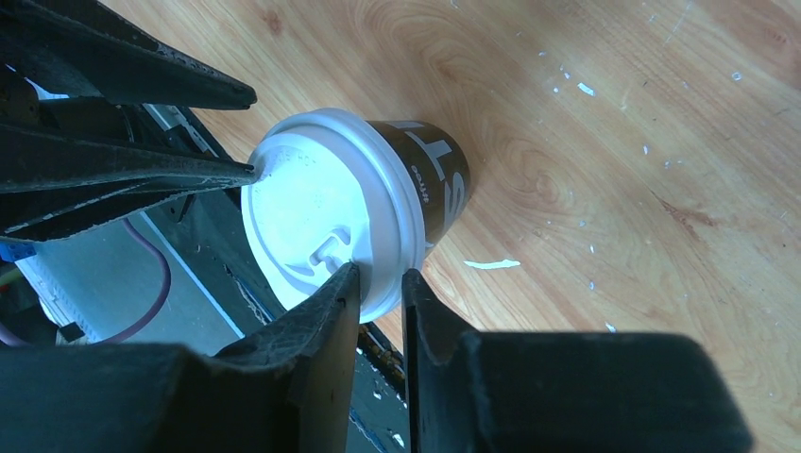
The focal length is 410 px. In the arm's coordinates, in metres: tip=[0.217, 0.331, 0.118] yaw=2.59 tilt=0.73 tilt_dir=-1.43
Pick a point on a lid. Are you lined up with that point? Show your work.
Lid: at (331, 208)
Where the gripper would land if lowered vertically: (380, 273)
Error right in the image ~ -0.018 m
Error up in the image ~ 0.023 m
Image right, in the arm's axes = (cos(yaw), sin(yaw)) = (cos(2.59), sin(2.59)) = (-0.852, 0.524)
Image up, in the arm's axes = (-sin(yaw), cos(yaw)) = (-0.524, -0.852)
Move = error right * image right + error up * image up = -0.018 * (-0.852, 0.524) + 0.023 * (-0.524, -0.852) = (0.003, -0.029) m
New position = tip + move = (0.217, 0.331) + (0.003, -0.029) = (0.220, 0.302) m
Length of the move = sqrt(0.003**2 + (-0.029)**2) = 0.029 m
Lined up (within 0.02 m)? 0.029 >= 0.02, so no
